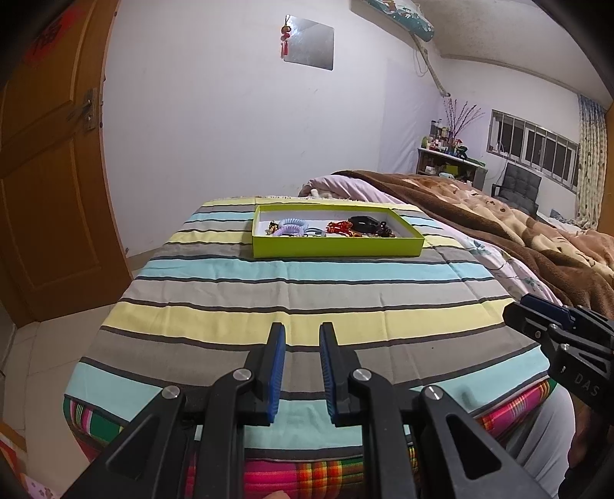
Determine whether the surface at [382, 159] is located at a distance greater than 3.2 metres from the camera.
A) No B) Yes
Answer:
A)
Would you say the surface at [398, 212] lies more than 1 metre from where the camera is?
A) No B) Yes
Answer:
A)
What's the z-distance of the surface at [466, 105] from the camera?
A) 0.22 metres B) 0.44 metres C) 0.87 metres D) 1.73 metres
Answer:
D)
Distance, the surface at [382, 159] to the surface at [318, 139]?
A) 2.12 metres B) 3.57 metres C) 0.75 metres D) 1.26 metres
Answer:
C)
Farther one, the surface at [464, 389] or the surface at [244, 190]?
A) the surface at [244, 190] B) the surface at [464, 389]
Answer:
A)
Could you estimate how far the surface at [334, 132] is from the camera?
A) 1.52 metres B) 0.83 metres
Answer:
A)
